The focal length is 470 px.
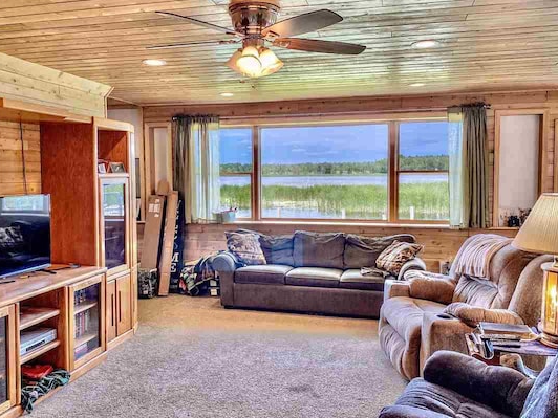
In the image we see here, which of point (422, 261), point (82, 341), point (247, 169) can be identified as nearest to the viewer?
point (82, 341)

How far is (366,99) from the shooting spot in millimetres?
6022

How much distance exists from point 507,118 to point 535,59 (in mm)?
1829

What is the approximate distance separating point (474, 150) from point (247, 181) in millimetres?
2921

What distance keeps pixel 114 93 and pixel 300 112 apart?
2331 mm

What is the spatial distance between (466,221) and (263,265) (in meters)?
2.48

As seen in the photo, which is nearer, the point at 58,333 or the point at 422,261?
the point at 58,333

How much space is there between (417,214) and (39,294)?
4.48 meters

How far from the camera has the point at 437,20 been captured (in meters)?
2.98

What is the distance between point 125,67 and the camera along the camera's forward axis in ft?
13.5

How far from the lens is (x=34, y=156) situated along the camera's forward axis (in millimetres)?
3984

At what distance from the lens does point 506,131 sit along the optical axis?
229 inches

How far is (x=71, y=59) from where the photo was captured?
377 centimetres

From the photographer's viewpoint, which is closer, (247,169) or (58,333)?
(58,333)

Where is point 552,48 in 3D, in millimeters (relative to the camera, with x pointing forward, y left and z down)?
(3741, -2110, -1243)

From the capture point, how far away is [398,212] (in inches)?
242

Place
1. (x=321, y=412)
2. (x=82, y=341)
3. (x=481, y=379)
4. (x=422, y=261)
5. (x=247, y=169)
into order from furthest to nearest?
(x=247, y=169)
(x=422, y=261)
(x=82, y=341)
(x=321, y=412)
(x=481, y=379)

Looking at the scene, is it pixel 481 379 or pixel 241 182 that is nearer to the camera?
pixel 481 379

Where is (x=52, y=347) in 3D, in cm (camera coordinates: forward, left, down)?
(339, 164, 101)

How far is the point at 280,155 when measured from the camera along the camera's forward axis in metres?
6.50

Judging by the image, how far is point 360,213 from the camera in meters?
6.30

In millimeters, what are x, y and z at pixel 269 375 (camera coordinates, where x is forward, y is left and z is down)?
(3652, 78, 1275)

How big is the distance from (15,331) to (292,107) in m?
4.30
